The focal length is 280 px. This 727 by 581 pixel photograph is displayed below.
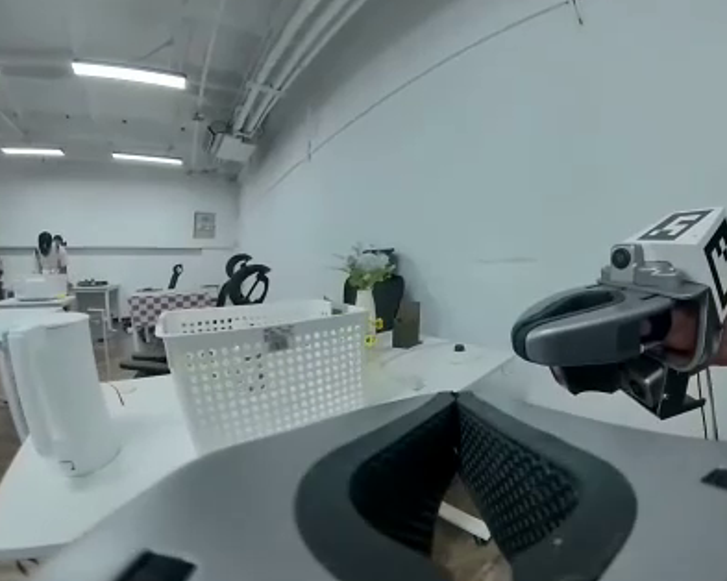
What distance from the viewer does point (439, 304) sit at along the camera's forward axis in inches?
54.86

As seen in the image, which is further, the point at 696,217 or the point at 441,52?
the point at 441,52

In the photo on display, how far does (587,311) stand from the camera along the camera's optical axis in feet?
0.457

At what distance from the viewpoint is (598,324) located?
12.6 centimetres

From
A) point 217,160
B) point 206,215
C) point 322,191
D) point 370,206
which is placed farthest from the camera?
point 206,215

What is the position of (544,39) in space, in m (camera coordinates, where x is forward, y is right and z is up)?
(0.711, 0.672, 1.047)

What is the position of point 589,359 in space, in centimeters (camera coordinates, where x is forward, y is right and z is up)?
(13.1, 13.1, -4.7)

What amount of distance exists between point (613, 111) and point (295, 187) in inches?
117.27

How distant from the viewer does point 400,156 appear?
5.059 feet

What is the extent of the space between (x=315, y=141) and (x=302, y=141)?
0.379 m

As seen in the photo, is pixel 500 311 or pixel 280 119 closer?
pixel 500 311

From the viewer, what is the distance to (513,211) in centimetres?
97.9

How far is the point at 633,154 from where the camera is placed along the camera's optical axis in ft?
1.809

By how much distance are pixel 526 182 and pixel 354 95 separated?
1699 mm

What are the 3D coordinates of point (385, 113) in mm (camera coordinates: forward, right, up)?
(1632, 88, 1147)

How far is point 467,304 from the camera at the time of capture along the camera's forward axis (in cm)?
123.9

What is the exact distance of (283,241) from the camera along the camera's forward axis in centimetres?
343.6

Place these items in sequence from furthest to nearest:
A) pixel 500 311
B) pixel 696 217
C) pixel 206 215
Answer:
pixel 206 215, pixel 500 311, pixel 696 217

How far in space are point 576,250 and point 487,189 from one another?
47.6cm

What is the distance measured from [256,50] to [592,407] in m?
4.391

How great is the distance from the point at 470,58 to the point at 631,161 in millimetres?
965

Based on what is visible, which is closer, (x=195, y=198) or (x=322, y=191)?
(x=322, y=191)

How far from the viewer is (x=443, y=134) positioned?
1.252 meters
